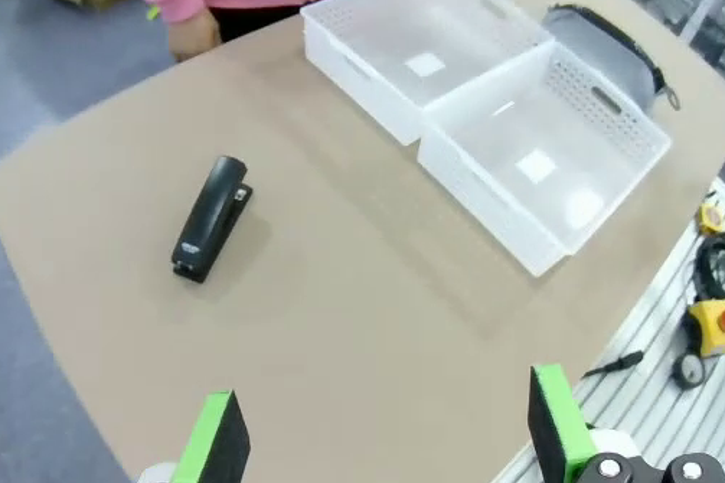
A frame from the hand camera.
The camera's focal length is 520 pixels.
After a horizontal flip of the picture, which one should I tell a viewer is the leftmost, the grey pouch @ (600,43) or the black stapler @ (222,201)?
the grey pouch
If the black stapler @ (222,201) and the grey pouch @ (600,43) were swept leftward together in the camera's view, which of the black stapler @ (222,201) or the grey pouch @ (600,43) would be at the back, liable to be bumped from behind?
the grey pouch
